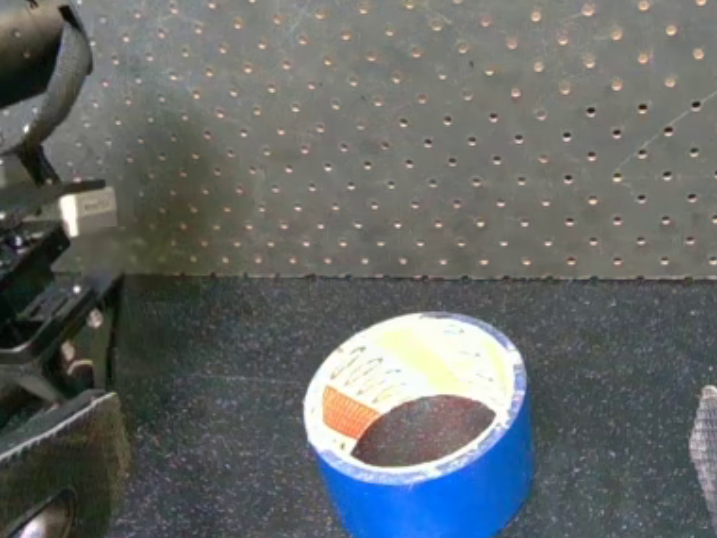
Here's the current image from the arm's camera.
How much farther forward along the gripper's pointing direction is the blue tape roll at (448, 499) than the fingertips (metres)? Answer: 0.072 metres in the pointing direction.
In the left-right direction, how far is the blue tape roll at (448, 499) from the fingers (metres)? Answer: It comes to 0.012 metres to the right.
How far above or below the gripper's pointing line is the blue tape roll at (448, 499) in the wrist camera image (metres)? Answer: The blue tape roll at (448, 499) is 0.122 metres down.
